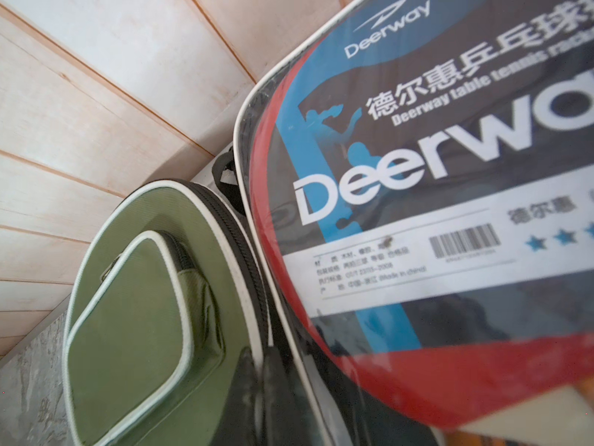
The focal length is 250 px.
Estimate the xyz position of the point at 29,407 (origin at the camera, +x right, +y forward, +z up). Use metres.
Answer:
(-0.281, 0.228, -0.182)

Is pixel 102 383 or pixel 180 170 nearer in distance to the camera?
pixel 102 383

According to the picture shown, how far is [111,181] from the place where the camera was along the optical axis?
0.590ft

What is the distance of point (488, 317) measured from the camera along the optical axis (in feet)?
0.257

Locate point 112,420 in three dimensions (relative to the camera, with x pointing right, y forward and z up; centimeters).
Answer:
(-10.3, 12.8, -10.3)

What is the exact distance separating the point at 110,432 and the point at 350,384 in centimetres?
14.0

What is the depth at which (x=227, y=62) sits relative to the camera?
150mm

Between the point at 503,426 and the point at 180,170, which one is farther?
the point at 180,170

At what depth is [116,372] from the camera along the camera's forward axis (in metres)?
0.133

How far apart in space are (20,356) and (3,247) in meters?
0.162

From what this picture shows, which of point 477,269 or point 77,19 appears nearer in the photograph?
point 477,269

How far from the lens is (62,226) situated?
0.195 meters

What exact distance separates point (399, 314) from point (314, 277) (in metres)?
0.029

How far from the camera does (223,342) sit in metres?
0.110

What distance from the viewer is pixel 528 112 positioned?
3.29 inches

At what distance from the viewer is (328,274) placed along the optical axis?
9.4cm

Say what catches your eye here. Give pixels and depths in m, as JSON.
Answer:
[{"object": "Deerway racket pack", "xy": [460, 173], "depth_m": 0.086}, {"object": "green paddle case", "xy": [150, 309], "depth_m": 0.127}]

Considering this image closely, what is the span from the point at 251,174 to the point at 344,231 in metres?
0.049
